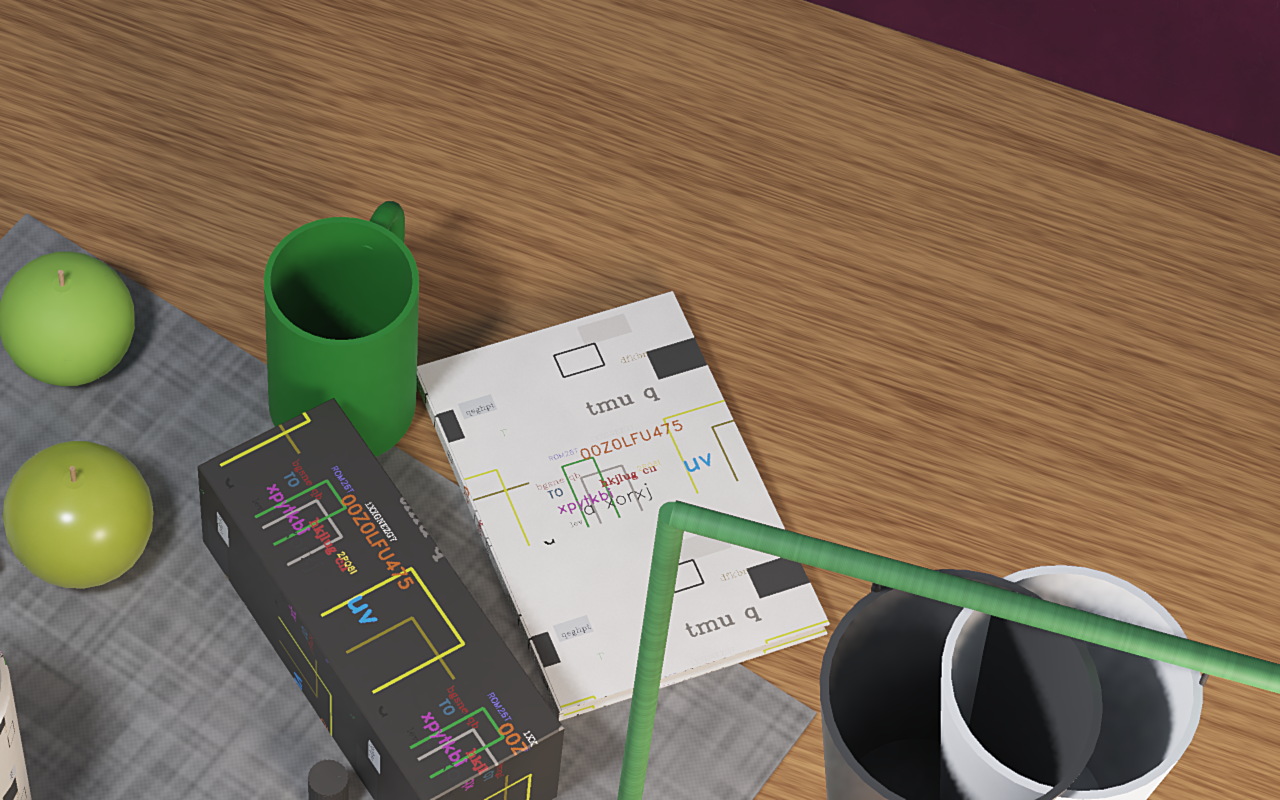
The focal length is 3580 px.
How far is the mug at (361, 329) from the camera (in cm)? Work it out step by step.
Physical span ≈ 6.8 cm
Edges: (266, 329), (417, 329)
Span in the image = 417 - 266 = 151 px
Distance from the camera = focal length · physical span / span in the image = 3580 · 6.8 / 151 = 161.2 cm
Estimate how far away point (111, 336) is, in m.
1.671
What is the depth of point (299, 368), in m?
1.629
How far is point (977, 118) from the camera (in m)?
1.828
